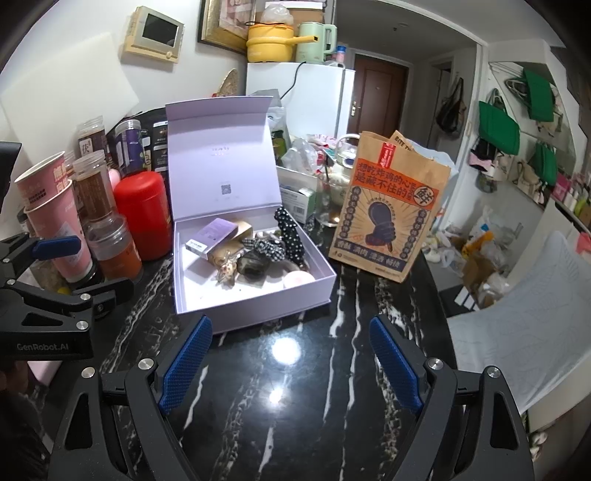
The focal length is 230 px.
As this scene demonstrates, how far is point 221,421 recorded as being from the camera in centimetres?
19.7

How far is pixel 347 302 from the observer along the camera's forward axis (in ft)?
1.160

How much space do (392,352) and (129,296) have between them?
17.0cm

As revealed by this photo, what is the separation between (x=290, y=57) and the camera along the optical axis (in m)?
0.787

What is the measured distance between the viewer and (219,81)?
771 millimetres

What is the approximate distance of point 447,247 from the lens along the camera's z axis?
169.4cm

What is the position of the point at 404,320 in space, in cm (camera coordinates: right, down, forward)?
(18.5, 11.1, 32.9)

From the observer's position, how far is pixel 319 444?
0.606 feet

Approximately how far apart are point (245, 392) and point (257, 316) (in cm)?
10.5

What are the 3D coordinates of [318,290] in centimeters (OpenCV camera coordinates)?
(3.9, 5.4, 32.0)

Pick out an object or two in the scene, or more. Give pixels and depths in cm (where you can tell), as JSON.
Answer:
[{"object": "clear star clip", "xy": [227, 272]}, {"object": "lilac gift box", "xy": [251, 315], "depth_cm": 29.3}, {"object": "red canister", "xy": [142, 211], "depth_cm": 32.1}, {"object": "polka-dot bow", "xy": [290, 229], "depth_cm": 36.2}, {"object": "pale chair", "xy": [536, 296]}, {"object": "brown paper bag", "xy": [388, 207], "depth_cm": 33.6}]

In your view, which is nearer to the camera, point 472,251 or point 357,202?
point 357,202

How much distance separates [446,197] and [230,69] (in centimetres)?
107.4

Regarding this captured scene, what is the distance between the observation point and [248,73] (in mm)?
824

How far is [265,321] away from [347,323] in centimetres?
12.2

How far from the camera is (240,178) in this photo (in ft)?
1.419

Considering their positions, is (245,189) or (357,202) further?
(245,189)

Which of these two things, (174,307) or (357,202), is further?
(357,202)
